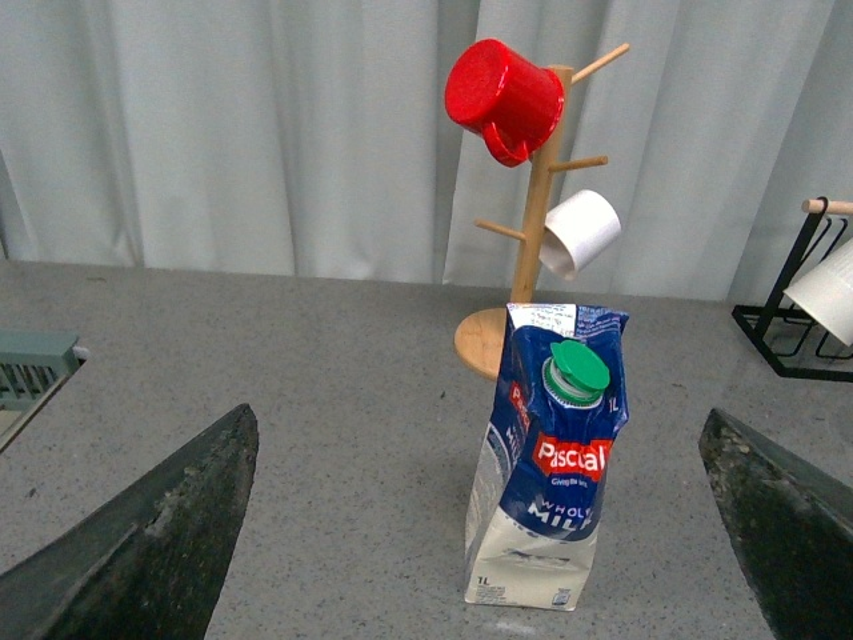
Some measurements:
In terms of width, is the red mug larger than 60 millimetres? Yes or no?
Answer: yes
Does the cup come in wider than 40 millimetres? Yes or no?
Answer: yes
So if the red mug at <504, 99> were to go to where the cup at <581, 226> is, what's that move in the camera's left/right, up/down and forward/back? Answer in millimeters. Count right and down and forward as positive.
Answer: (92, 70, 121)
